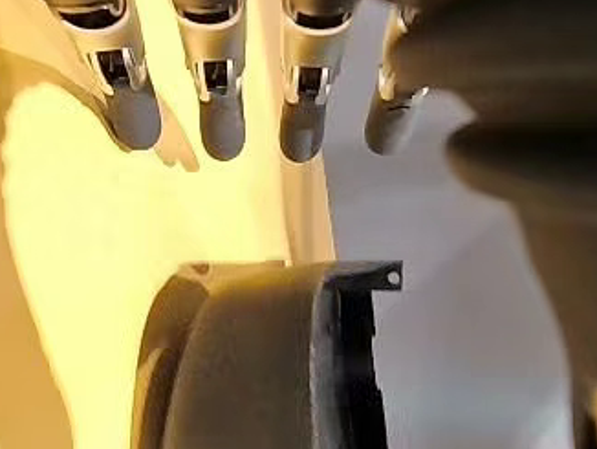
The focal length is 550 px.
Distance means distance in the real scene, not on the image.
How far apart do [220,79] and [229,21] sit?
0.070 ft

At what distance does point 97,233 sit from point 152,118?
0.122 ft

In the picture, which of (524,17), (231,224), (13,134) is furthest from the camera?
(231,224)

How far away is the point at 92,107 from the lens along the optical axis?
0.423 feet

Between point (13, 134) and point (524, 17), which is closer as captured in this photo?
point (524, 17)

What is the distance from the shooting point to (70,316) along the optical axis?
109 millimetres

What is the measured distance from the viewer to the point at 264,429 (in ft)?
0.362

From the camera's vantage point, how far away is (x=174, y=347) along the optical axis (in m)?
0.152

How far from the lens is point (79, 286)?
0.113 m

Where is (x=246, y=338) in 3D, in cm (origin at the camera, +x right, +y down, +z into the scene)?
(-1.2, 2.6, 12.1)

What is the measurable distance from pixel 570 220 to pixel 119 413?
0.103m

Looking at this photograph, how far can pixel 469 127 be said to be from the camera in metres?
0.068

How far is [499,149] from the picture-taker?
2.47 inches

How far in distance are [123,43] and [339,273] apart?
0.246 feet

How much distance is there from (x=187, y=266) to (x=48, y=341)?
72 millimetres

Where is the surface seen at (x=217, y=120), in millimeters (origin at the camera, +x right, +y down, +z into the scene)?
(-22, -28, 148)

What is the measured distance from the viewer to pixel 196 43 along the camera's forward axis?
0.119 meters

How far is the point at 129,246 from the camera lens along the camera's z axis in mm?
137

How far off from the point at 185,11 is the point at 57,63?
0.105 ft

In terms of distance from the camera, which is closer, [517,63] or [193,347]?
[517,63]

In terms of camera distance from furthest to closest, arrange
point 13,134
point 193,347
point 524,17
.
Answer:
point 193,347 > point 13,134 > point 524,17

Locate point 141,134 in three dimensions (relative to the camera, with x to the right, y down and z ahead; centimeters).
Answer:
(-4.1, -2.4, 14.2)
